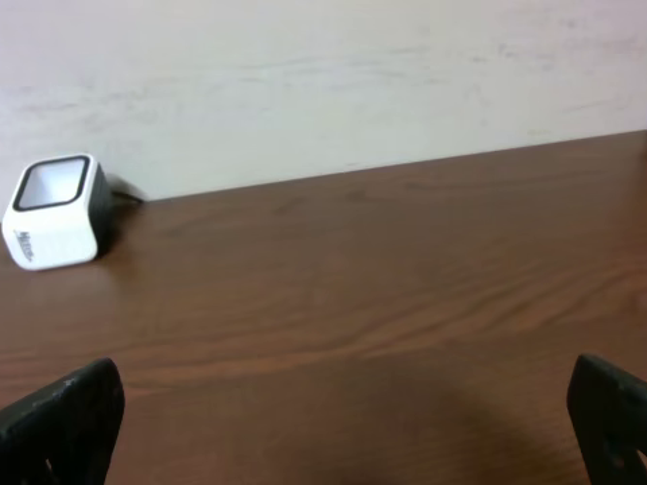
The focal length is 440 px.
- point <128, 34> camera distance: 50.5 cm
- point <11, 105> camera distance: 53.3 cm
- point <453, 61> camera distance: 54.9 cm
- point <438, 139> camera distance: 60.0 cm
- point <290, 402> camera distance: 29.2 cm
- point <372, 324> camera distance: 34.6 cm
